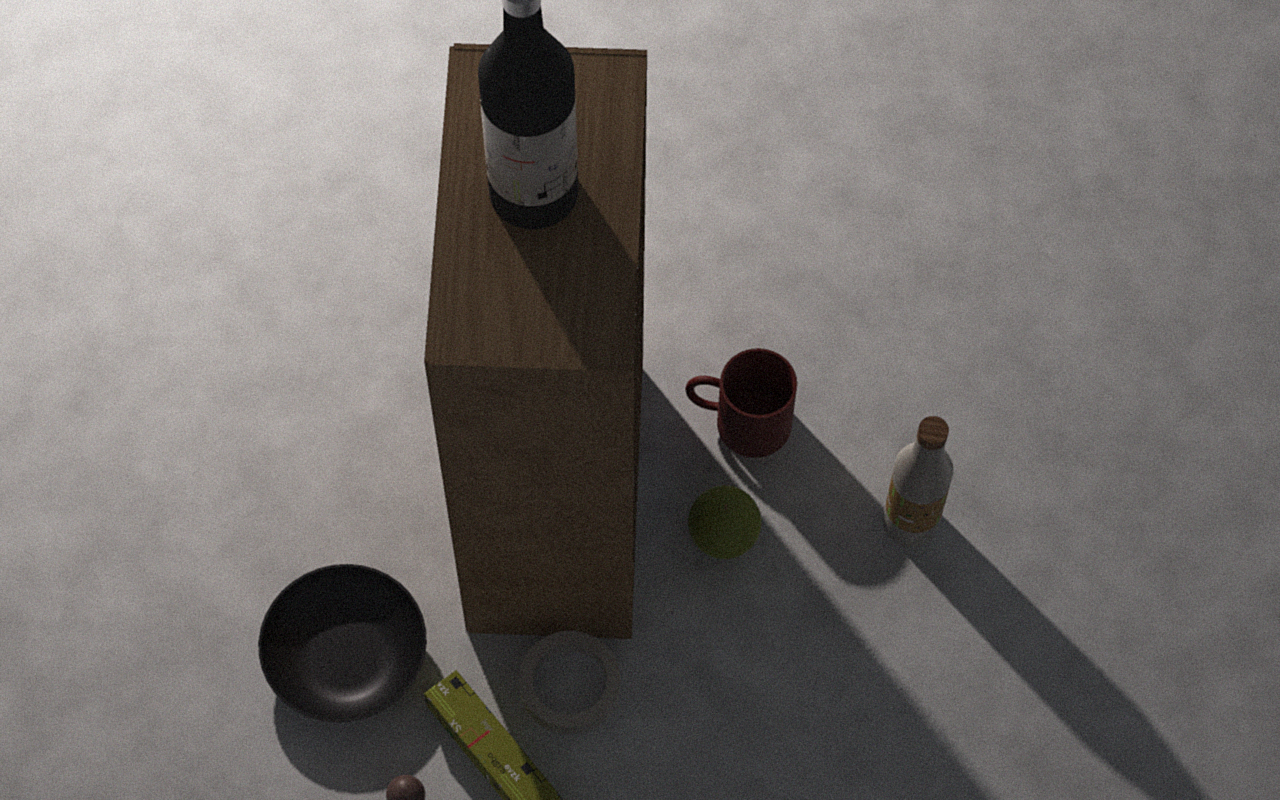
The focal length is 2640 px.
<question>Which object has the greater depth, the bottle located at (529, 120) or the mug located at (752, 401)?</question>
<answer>the mug</answer>
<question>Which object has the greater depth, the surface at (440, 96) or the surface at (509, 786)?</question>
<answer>the surface at (440, 96)</answer>
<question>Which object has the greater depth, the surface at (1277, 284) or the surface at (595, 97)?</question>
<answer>the surface at (1277, 284)</answer>
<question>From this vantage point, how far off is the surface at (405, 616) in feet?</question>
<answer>8.9 feet</answer>
